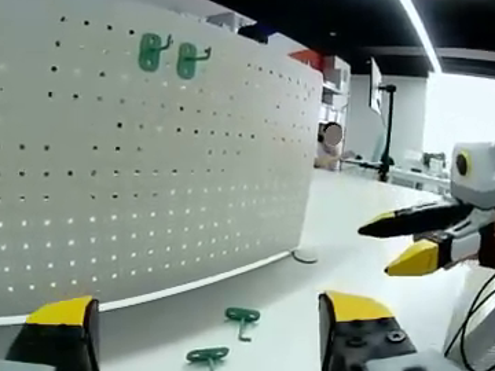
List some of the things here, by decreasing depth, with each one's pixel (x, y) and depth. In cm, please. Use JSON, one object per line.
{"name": "black computer monitor", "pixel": [376, 76], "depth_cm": 183.3}
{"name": "green hook", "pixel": [187, 57], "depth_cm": 33.6}
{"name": "green hook", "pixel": [245, 316], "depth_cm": 33.1}
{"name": "green hook", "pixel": [150, 46], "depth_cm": 30.3}

